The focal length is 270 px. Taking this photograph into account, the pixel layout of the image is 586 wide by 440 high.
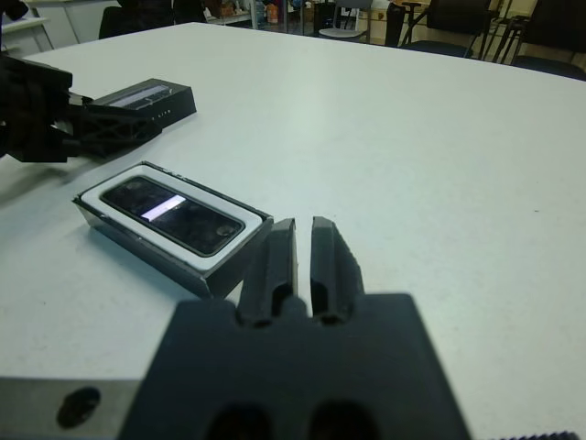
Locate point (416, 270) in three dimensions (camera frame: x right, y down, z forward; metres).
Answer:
(0.060, 0.019, 0.144)

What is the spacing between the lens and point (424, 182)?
7.92 inches

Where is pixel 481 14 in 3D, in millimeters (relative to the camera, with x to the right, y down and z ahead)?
(1276, -1576, 1884)

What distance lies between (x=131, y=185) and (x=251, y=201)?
72 mm

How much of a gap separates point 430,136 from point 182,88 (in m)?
0.249

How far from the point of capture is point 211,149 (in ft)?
0.777

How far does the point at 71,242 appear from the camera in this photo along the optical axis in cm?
15.6

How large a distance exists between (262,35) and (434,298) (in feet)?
2.164

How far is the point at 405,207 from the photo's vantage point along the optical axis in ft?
0.594

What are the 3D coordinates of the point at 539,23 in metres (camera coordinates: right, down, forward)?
(1.587, -1.415, 1.725)

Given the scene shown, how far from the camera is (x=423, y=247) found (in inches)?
6.12

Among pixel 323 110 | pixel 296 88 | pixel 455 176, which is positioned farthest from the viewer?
pixel 296 88

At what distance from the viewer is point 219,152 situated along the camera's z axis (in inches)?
9.22

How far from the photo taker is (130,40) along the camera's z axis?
1.885ft

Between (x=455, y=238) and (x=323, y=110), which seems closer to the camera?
(x=455, y=238)

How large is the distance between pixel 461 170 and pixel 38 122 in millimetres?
307

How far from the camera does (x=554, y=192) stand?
193 mm

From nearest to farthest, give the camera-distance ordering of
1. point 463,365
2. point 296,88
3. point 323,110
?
point 463,365, point 323,110, point 296,88

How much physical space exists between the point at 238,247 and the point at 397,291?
0.081 m

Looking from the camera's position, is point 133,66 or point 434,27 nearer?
point 133,66

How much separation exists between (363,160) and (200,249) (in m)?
0.155

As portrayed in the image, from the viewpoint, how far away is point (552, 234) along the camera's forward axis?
16.3 cm

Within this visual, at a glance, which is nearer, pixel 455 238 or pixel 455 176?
pixel 455 238
